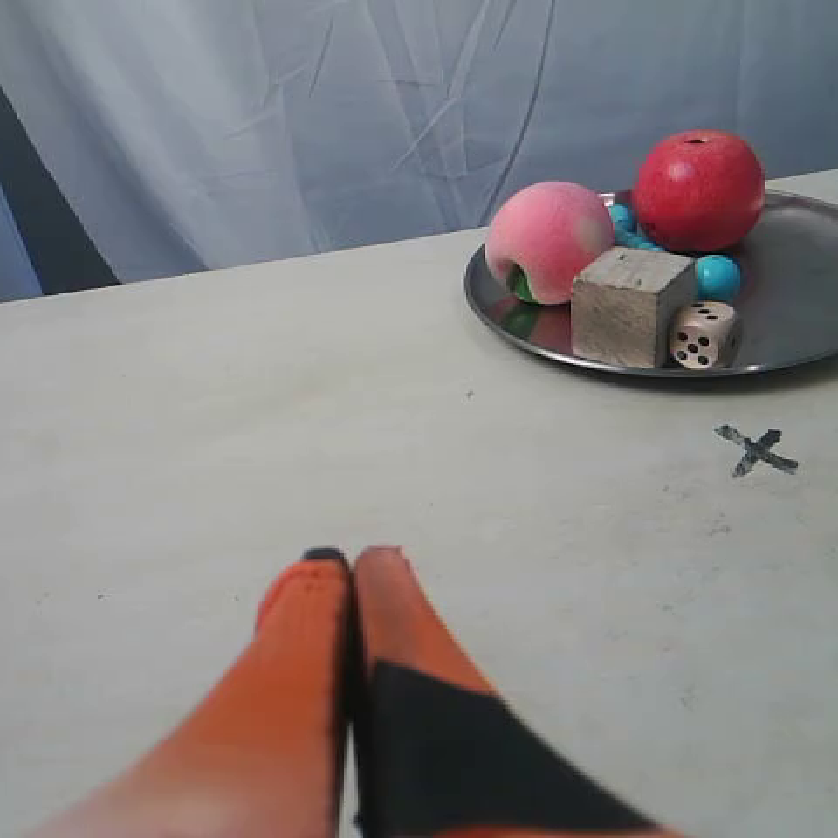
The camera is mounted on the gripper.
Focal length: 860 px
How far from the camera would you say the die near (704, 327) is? 454 mm.
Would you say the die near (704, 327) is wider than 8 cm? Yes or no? No.
